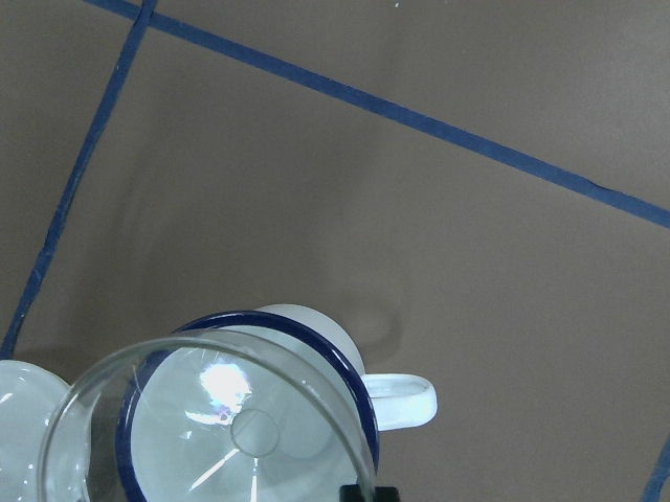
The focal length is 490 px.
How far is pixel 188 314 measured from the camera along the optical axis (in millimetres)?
304

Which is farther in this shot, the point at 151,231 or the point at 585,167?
the point at 151,231

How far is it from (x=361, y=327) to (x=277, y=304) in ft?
0.174

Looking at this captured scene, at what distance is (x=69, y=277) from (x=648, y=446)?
36.6 centimetres

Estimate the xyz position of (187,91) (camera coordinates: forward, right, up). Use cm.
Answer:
(30.5, -9.2, 10.2)

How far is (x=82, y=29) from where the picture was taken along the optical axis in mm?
311

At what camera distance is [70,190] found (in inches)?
12.25

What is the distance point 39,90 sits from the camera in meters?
0.313

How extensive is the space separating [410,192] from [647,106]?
145 mm

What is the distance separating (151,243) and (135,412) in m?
0.130

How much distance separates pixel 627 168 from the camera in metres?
0.282

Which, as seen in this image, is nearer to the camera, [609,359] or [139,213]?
[609,359]

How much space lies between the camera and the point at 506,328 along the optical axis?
0.288 meters

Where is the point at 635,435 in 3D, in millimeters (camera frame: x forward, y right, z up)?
(281, 175, -106)

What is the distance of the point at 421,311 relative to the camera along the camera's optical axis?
11.49 inches

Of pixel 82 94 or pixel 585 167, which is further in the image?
pixel 82 94

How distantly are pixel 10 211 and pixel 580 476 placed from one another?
388mm

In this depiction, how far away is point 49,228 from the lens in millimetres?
312

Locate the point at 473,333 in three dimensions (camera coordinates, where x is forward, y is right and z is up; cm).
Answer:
(28.9, 8.2, -4.7)

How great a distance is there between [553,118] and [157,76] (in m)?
0.243

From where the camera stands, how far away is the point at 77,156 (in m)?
0.311
